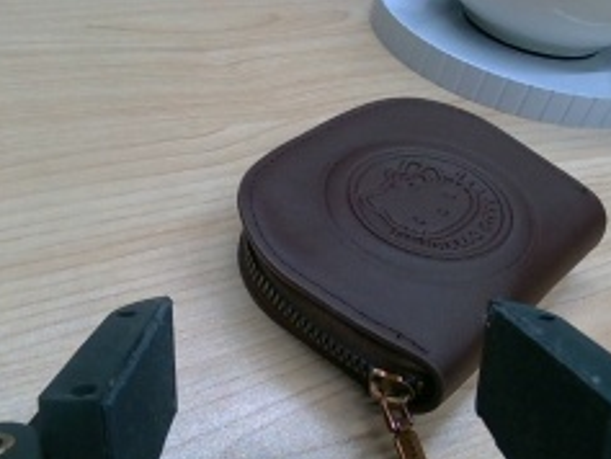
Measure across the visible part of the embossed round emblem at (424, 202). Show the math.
Physical size ≈ 4.8 cm
Opposite edges: (352, 178), (508, 230)
Apparent size = √((508 - 352)² + (230 - 178)²) = 164 px
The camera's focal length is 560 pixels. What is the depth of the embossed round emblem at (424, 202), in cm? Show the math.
Distance from the camera = focal length × physical size / apparent size = 560 × 4.8 / 164 = 16.4 cm
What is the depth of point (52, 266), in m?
0.17
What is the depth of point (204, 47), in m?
0.26
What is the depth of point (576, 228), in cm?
17.0
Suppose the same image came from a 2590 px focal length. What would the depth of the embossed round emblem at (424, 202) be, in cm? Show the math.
Distance from the camera = focal length × physical size / apparent size = 2590 × 4.8 / 164 = 75.8 cm
